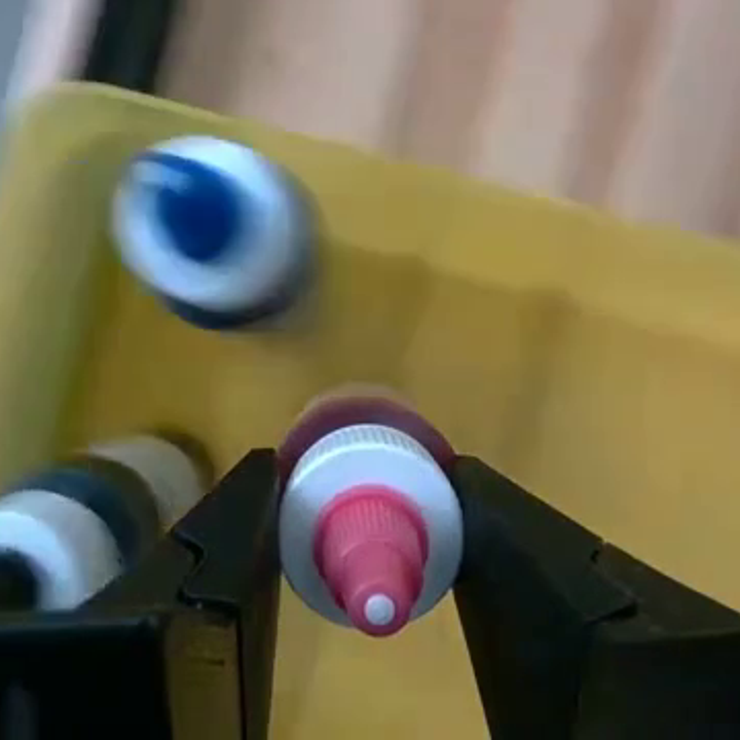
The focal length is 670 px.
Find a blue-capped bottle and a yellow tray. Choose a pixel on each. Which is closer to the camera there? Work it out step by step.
Blue-capped bottle: pixel (210, 208), depth ≈ 9.9 cm
Yellow tray: pixel (718, 393), depth ≈ 19.9 cm
Depths: 9.9 < 19.9
Answer: blue-capped bottle
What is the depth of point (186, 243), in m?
0.10
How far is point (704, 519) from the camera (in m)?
0.20
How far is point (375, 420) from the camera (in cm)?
10.3
